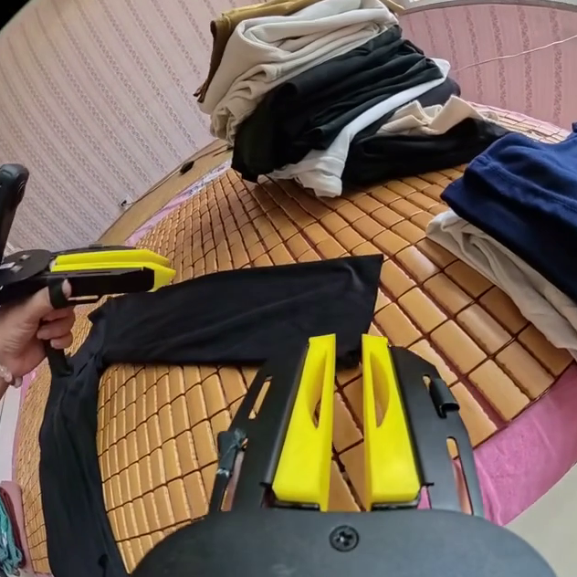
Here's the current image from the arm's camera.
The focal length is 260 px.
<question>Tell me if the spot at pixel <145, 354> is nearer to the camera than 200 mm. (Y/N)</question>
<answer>N</answer>
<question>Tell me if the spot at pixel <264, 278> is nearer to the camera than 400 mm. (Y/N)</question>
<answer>Y</answer>
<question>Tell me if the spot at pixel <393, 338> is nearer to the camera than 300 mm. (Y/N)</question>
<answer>Y</answer>
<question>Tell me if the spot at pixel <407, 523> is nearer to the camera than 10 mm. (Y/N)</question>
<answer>N</answer>
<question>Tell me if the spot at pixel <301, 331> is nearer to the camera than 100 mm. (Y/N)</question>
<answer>N</answer>
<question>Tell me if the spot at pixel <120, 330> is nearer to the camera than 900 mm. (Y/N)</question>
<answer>Y</answer>
